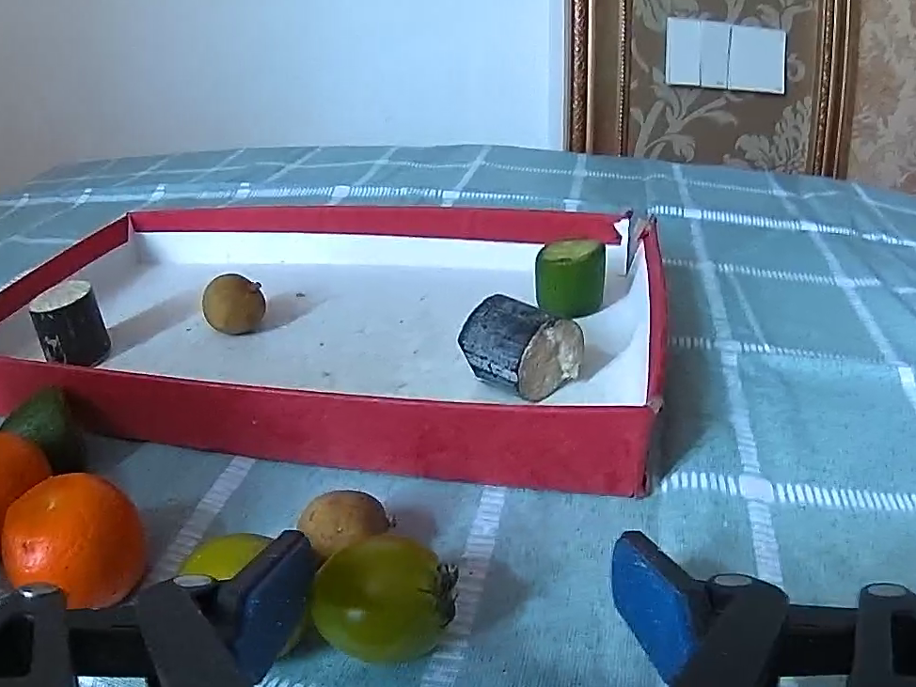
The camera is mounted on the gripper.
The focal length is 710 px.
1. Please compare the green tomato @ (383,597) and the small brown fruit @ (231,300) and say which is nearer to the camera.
the green tomato
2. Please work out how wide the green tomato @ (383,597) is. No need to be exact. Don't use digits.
three centimetres
